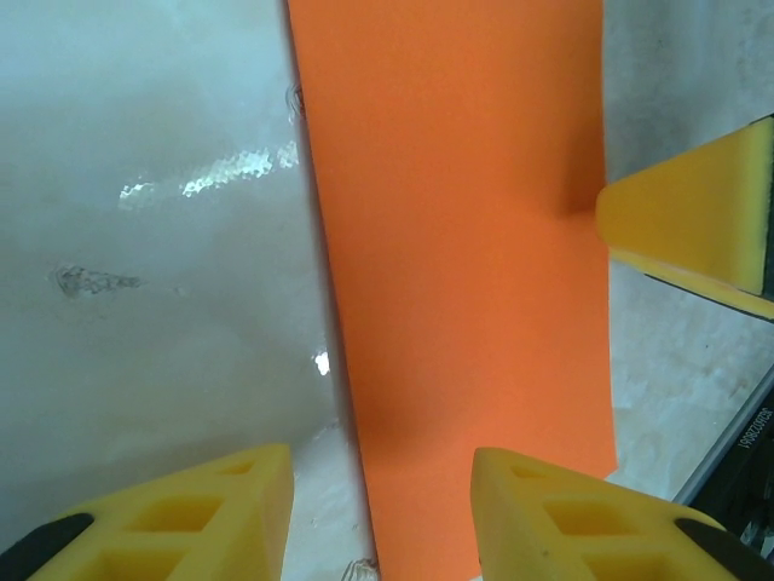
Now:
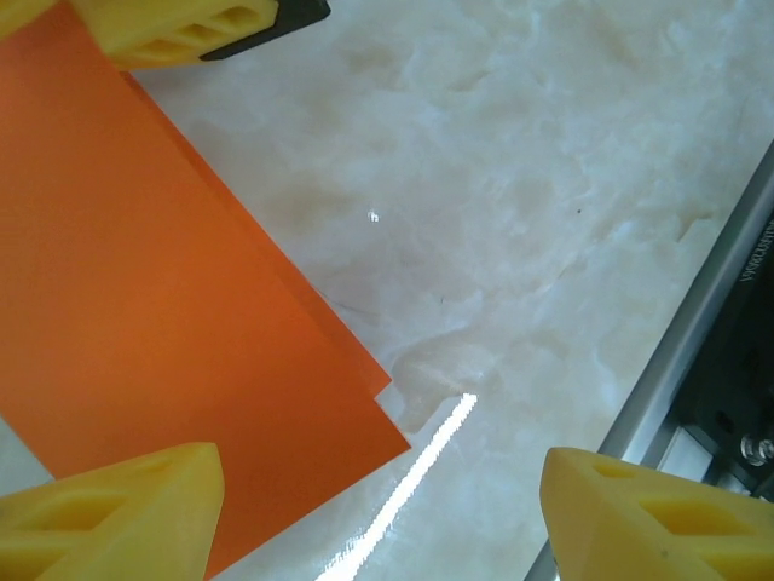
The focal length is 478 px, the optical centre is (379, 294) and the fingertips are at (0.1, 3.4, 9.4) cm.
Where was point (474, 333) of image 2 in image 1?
[631, 415]
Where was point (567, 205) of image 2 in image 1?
[704, 338]
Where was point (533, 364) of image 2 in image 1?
[643, 457]
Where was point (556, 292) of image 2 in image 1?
[674, 405]
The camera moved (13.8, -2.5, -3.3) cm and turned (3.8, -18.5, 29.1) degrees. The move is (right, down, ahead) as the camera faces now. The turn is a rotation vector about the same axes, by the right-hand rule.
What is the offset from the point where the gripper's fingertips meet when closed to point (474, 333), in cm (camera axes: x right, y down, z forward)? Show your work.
Match in image 1: (631, 415)
Lens distortion: small
Without the rotation = (631, 415) rotated by (-3.8, 18.5, -29.1) degrees = (928, 260)
Parallax in x = 928 − 474 = 454 px
Pixels from centre = 928 − 379 = 549 px
Depth = (focal length × move right − pixels from centre × move ahead) ÷ parallax = (478 × 13.8 − 549 × (-3.3)) ÷ 454 = (6596.4 − (-1811.7)) ÷ 454 = 8408.1 ÷ 454 = 18.5 cm
Right of the camera = (x − centre x) × depth ÷ focal length = (474 − 379) × 18.5 ÷ 478 = 3.7 cm
Down from the camera = (y − centre y) × depth ÷ focal length = (333 − 294) × 18.5 ÷ 478 = 1.5 cm
Offset = (right, down, depth) − fingertips = (3.7, 1.5, 18.5) − (0.1, 3.4, 9.4) = (3.6, -1.9, 9.1) cm
Between the fingers? no
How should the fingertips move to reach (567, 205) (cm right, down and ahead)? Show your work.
Match in image 1: (704, 338)
Lens distortion: small
Without the rotation = (704, 338) rotated by (-3.8, 18.5, -29.1) degrees = (976, 120)
Parallax in x = 976 − 567 = 409 px
Pixels from centre = 976 − 379 = 597 px
Depth = (focal length × move right − pixels from centre × move ahead) ÷ parallax = (478 × 13.8 − 597 × (-3.3)) ÷ 409 = (6596.4 − (-1970.1)) ÷ 409 = 8566.5 ÷ 409 = 20.9 cm
Right of the camera = (x − centre x) × depth ÷ focal length = (567 − 379) × 20.9 ÷ 478 = 8.2 cm
Down from the camera = (y − centre y) × depth ÷ focal length = (205 − 294) × 20.9 ÷ 478 = -3.9 cm
Offset = (right, down, depth) − fingertips = (8.2, -3.9, 20.9) − (0.1, 3.4, 9.4) = (8.1, -7.3, 11.5) cm
Between the fingers? no
